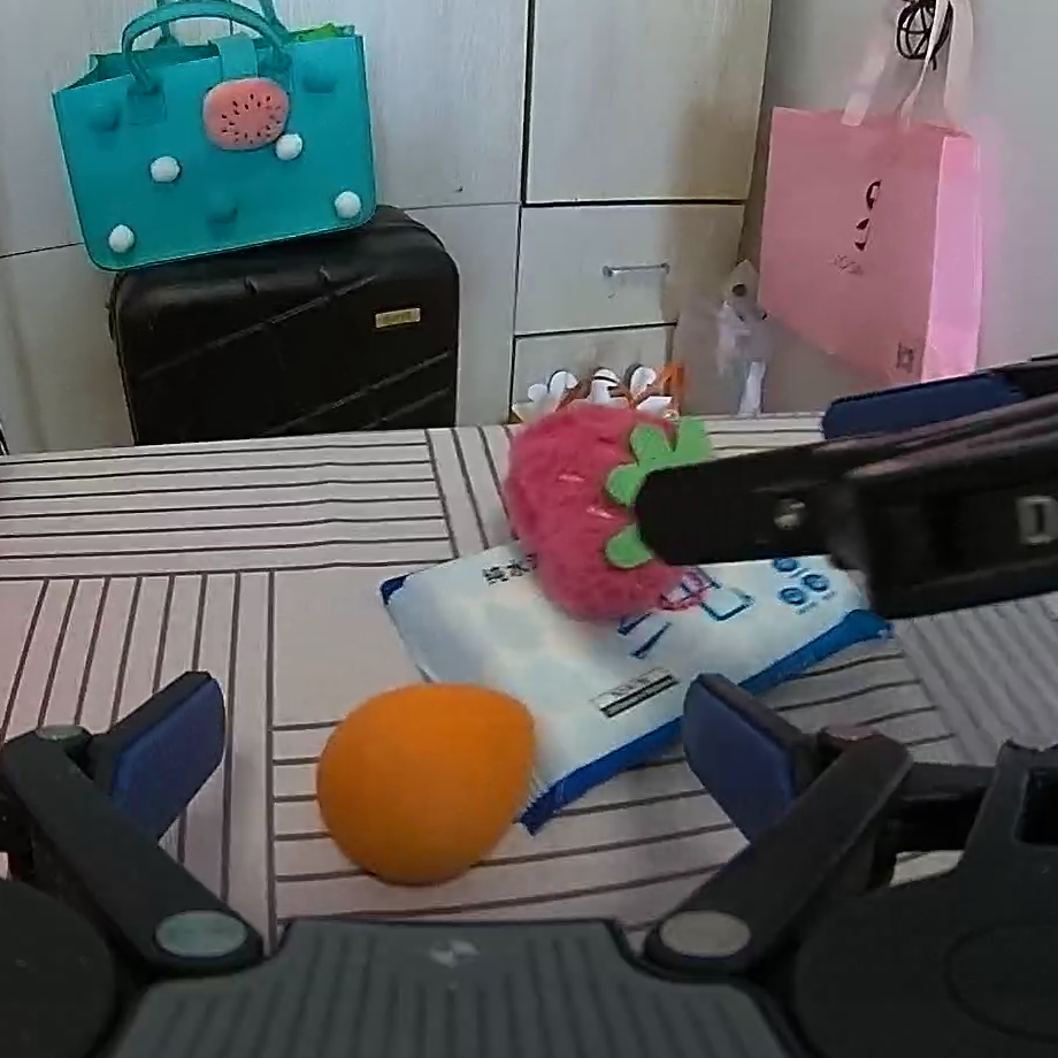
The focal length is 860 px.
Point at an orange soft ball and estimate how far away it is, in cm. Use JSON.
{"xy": [424, 781], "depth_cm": 15.9}
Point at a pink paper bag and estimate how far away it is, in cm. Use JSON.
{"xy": [868, 260], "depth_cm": 78.0}
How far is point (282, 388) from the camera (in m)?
0.841
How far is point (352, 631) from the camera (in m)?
0.232
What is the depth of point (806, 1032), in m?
0.046
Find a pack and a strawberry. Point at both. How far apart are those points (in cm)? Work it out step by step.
Pack: at (615, 638), depth: about 21.6 cm
Strawberry: at (582, 513), depth: about 21.4 cm
Difference across the image: about 3.4 cm
Depth difference = 21.6 - 21.4 = 0.2 cm
Distance = sqrt(difference across the image^2 + depth difference^2) = sqrt(3.4^2 + 0.2^2) = 3.4 cm
